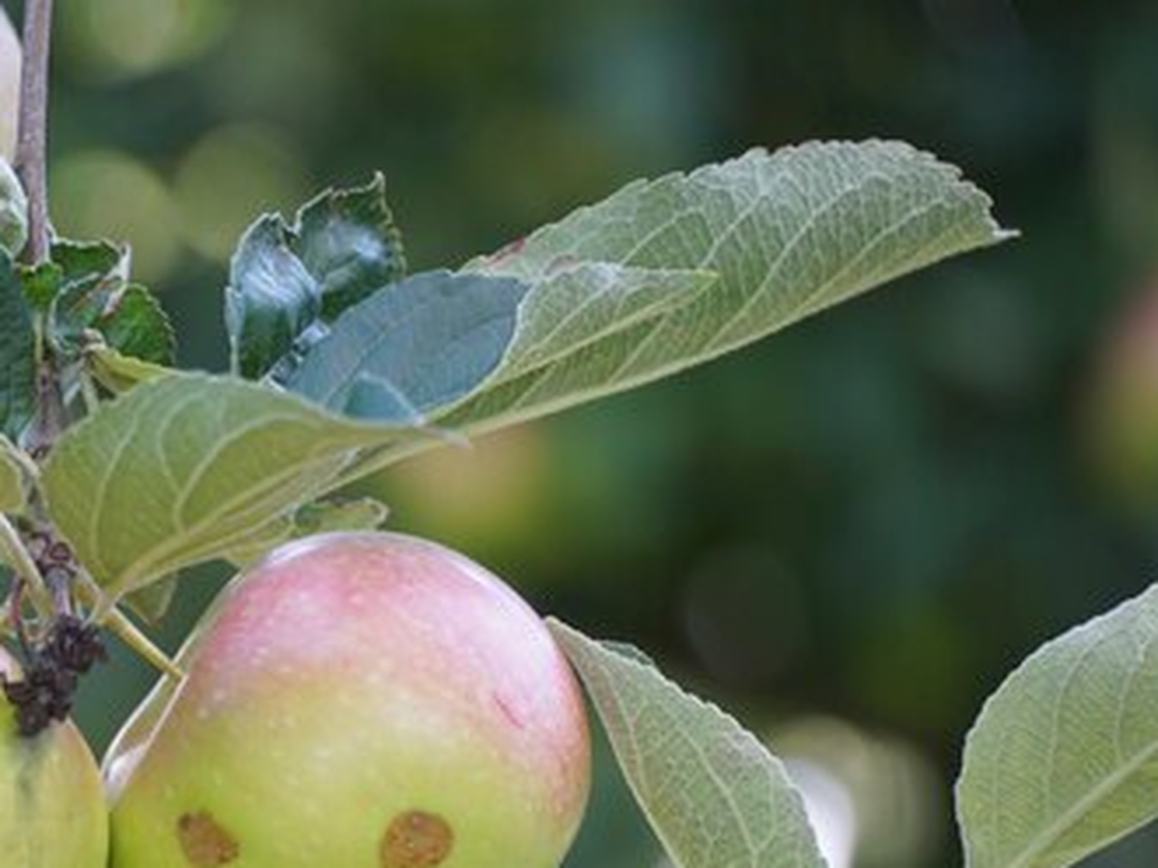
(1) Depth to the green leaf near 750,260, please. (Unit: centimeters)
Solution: 59.1 cm
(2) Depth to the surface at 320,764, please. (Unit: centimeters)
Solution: 59.7 cm
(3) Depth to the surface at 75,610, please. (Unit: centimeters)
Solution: 58.6 cm
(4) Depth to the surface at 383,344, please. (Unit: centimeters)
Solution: 57.9 cm
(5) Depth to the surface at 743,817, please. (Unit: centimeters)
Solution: 61.1 cm
